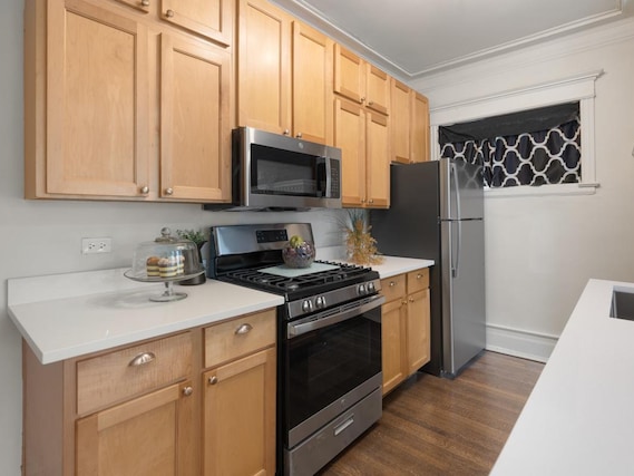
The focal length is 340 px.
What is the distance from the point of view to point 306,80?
224 centimetres

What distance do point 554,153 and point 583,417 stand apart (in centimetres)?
299

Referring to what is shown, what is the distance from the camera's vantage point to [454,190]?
2724 mm

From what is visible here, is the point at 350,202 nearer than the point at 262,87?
No

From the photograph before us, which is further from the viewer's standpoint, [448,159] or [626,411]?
[448,159]

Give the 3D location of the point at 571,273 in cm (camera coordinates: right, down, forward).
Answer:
(218, 31, 285)

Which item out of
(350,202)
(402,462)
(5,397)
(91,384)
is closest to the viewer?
(91,384)

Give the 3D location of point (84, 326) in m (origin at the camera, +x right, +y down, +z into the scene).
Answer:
(-0.79, 0.30, 1.20)

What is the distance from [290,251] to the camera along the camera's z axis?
217cm

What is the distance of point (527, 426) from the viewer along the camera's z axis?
0.63 metres

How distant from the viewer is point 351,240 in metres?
2.78

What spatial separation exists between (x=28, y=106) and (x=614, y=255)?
382 centimetres

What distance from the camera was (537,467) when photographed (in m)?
0.51

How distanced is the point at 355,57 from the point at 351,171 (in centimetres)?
87

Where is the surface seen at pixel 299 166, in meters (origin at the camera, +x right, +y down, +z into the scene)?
(-0.11, -0.44, 2.11)

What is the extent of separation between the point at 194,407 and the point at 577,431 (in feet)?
4.01

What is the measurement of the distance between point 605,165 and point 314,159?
7.85ft

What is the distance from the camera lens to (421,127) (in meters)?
3.44

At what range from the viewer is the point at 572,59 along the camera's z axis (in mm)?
2815

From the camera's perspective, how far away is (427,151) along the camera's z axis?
354cm

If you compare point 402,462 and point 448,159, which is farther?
point 448,159

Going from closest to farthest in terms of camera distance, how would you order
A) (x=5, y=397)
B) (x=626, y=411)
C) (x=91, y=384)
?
(x=626, y=411) → (x=91, y=384) → (x=5, y=397)

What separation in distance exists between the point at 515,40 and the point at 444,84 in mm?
742
